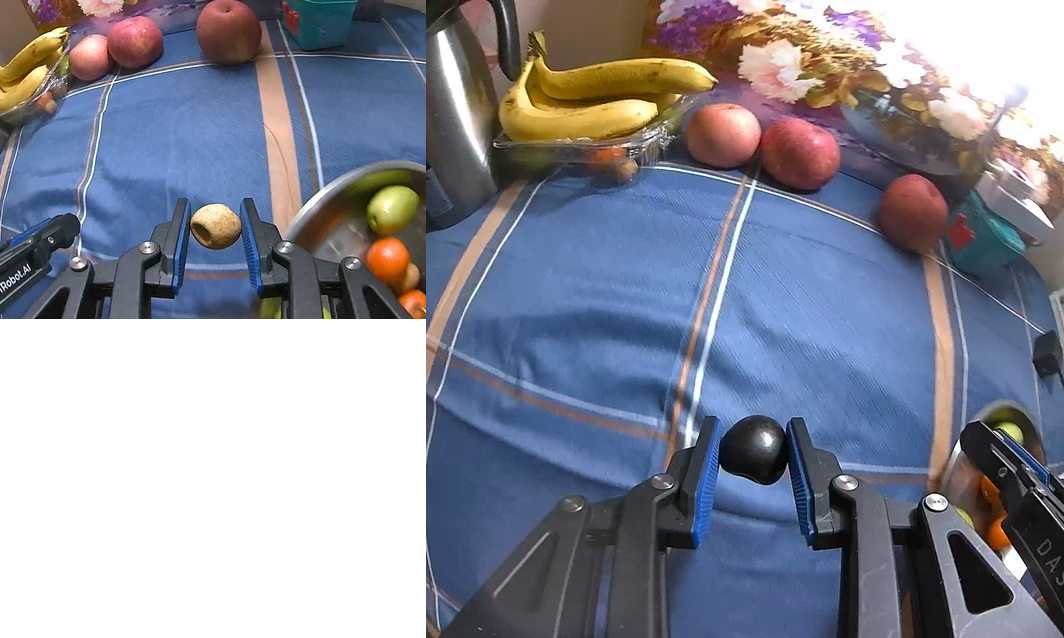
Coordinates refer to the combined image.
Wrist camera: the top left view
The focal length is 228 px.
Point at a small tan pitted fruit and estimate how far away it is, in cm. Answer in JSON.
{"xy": [216, 225], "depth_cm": 10.4}
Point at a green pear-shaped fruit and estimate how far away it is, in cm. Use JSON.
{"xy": [392, 209], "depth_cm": 13.0}
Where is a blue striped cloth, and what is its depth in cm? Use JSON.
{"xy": [184, 129], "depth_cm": 22.9}
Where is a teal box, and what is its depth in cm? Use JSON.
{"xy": [318, 14], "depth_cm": 20.3}
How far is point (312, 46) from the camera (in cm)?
24.6
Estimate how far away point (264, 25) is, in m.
0.29
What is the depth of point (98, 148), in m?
0.25
